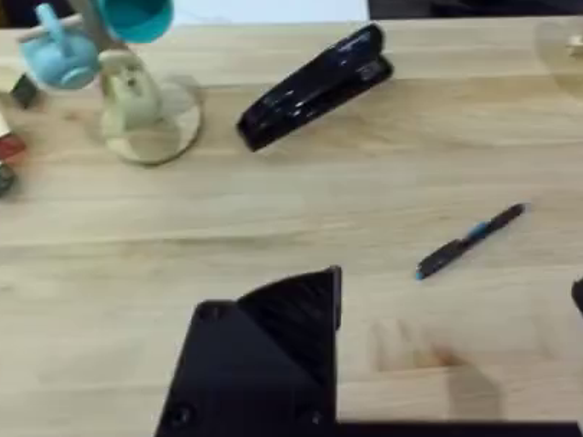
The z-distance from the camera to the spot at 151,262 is 0.51 m.
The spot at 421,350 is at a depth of 0.46 m.
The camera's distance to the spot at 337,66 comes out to 0.53 m.
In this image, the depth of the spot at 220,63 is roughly 0.59 m.
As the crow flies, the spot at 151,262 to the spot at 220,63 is 0.23 m.
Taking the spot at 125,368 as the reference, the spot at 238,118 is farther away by 0.09 m.
